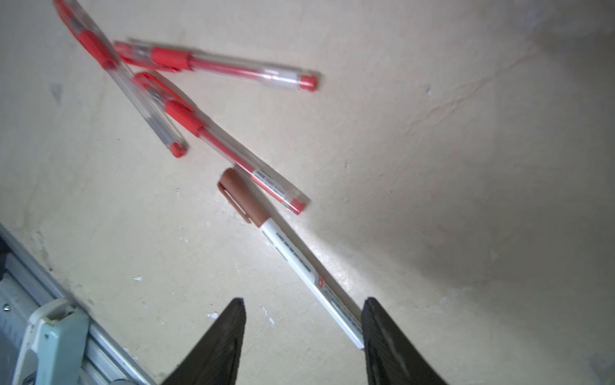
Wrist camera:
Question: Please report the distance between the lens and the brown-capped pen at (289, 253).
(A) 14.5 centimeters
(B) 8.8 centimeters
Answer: A

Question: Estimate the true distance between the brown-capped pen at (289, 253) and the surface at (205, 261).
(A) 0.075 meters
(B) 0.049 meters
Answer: A

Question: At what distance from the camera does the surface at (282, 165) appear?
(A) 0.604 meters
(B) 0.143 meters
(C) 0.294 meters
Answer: B

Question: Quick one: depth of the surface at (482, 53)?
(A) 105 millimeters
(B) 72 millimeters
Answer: A

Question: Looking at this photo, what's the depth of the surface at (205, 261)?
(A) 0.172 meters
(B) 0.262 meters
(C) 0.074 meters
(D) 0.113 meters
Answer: A

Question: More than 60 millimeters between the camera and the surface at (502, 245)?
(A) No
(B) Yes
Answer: B

